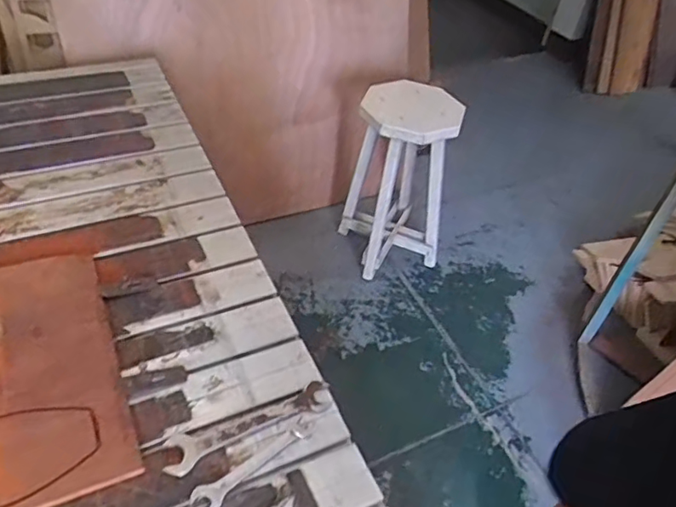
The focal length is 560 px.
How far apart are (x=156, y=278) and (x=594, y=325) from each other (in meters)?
1.539

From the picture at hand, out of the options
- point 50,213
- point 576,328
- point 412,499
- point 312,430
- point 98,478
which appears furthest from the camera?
point 576,328

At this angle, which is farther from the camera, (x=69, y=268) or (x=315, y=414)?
(x=69, y=268)

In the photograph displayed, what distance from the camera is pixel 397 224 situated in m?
2.144

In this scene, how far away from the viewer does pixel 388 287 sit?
2.055m

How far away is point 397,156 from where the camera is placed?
173.9 centimetres

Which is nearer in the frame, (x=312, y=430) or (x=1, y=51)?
(x=312, y=430)

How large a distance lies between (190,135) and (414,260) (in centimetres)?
107.9

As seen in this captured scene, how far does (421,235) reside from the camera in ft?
6.928

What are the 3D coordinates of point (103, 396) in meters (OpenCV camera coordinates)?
(-0.342, 0.209, 0.824)

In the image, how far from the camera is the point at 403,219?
7.011 feet

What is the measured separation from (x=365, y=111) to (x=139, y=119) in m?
0.683

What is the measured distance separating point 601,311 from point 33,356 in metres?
1.749

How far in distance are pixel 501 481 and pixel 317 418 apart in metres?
0.961

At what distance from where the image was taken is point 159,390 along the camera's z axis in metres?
0.853

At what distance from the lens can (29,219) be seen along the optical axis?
3.572ft

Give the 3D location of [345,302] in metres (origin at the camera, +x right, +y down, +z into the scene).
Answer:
(0.025, 0.172, 1.983)

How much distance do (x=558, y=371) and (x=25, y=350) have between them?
158.5cm

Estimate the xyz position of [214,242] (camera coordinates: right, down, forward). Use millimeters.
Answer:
(-236, -20, 1082)

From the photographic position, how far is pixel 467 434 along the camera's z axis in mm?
1680

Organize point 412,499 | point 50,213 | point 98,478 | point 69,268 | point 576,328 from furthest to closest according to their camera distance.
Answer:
point 576,328
point 412,499
point 50,213
point 69,268
point 98,478

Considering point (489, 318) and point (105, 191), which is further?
point (489, 318)

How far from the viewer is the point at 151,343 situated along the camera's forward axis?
904mm
